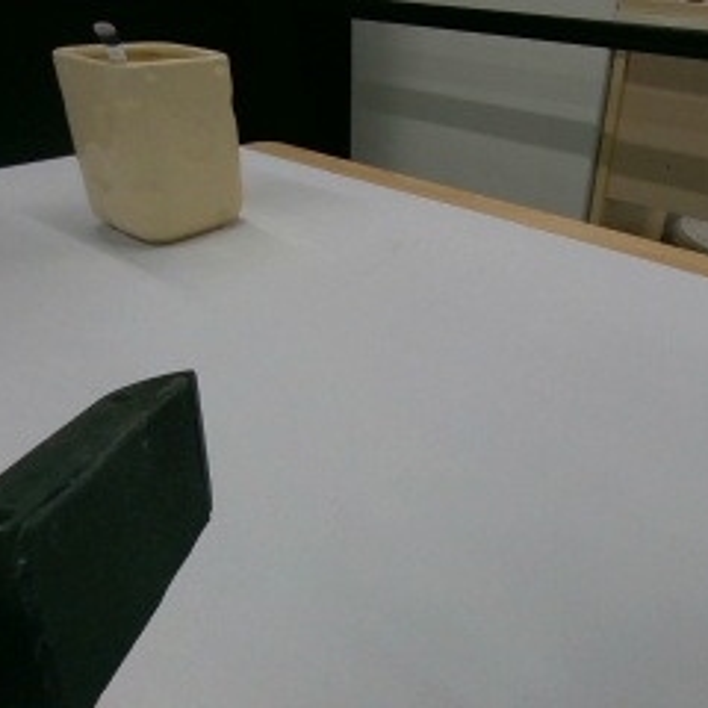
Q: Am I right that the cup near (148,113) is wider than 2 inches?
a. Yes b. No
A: a
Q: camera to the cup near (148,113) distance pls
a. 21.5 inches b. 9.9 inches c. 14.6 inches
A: c
